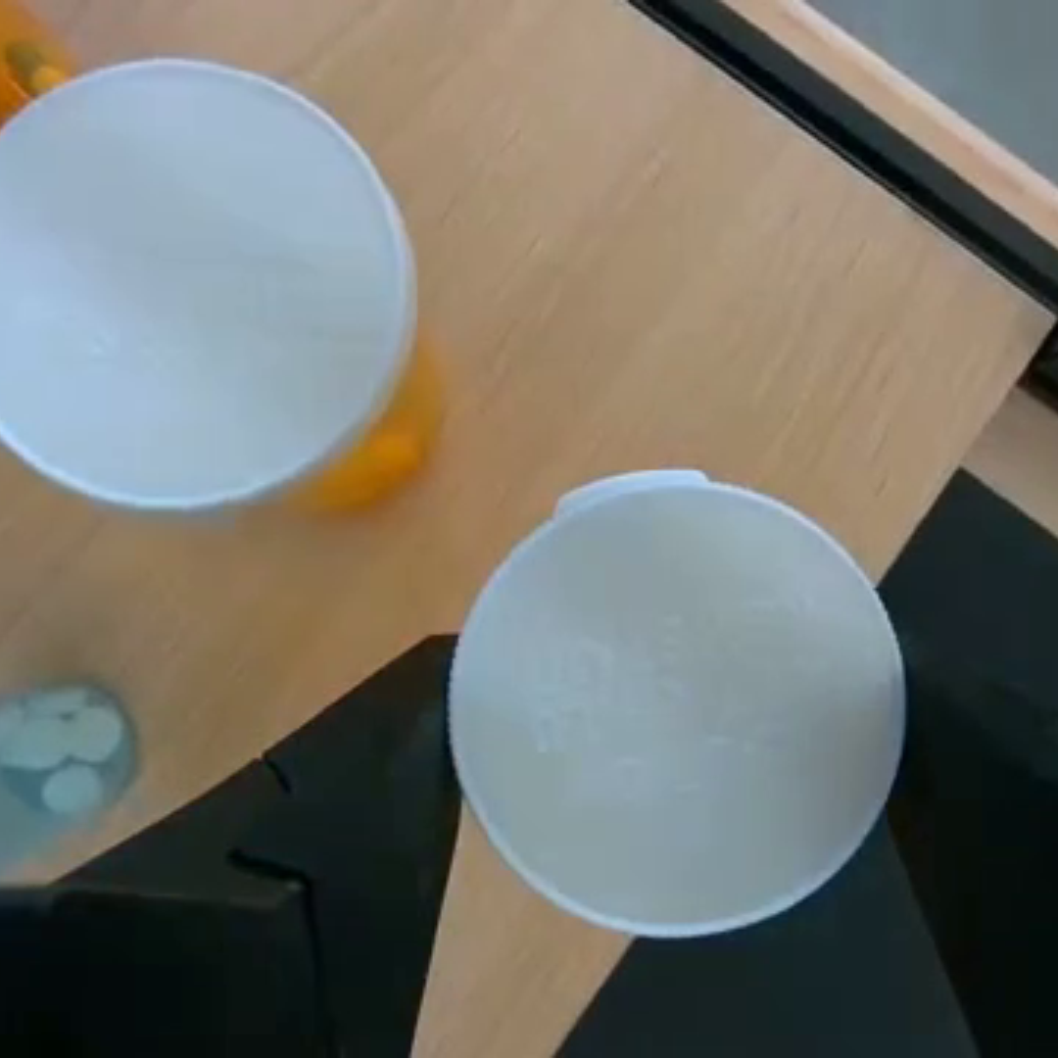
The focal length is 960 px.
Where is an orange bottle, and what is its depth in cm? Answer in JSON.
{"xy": [183, 280], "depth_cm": 9.1}
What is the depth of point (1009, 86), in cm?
106.8
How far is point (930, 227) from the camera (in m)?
0.164
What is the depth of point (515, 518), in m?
0.157
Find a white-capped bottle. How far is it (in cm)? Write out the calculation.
Position in the image: (677, 745)
Edge pixels: (677, 471), (677, 936)
Span in the image = 936 - 471 = 465 px
Actual span: about 4.6 cm
Distance = focal length * actual span / span in the image = 960 * 4.6 / 465 = 9.5 cm
